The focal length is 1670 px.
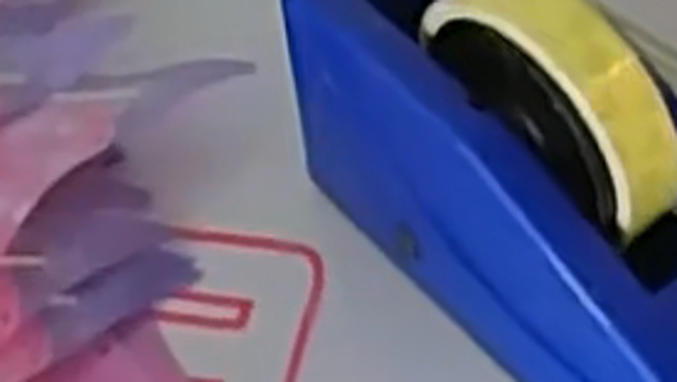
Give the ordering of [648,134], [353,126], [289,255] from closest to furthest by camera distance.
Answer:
[648,134] → [353,126] → [289,255]

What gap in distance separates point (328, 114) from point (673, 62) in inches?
5.69

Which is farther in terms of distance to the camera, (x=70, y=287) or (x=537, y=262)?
(x=70, y=287)

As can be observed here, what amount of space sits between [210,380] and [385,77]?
124mm

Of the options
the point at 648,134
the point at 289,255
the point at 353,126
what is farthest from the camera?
the point at 289,255

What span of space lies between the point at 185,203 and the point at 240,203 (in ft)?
0.06

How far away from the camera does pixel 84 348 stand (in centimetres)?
54.7

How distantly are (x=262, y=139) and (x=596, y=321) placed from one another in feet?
0.59

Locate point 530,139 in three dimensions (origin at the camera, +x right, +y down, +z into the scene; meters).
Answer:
(0.053, -0.014, 0.459)

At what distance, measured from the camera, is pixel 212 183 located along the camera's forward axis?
0.59 meters

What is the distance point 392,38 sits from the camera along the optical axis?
48.1 cm

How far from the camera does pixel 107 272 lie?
1.835 ft

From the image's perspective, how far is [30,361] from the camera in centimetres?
53.9

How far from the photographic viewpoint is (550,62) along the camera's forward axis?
1.437ft

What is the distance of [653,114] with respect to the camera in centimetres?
44.1

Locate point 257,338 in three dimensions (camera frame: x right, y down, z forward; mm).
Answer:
(-26, 48, 545)

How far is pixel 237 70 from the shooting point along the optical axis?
58.6cm

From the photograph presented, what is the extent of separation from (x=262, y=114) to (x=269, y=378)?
0.10 metres

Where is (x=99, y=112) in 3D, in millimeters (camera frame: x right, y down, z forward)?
(-82, -27, 580)

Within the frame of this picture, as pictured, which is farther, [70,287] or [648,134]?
[70,287]

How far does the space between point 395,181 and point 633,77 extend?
0.10 meters

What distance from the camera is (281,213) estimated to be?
0.60m
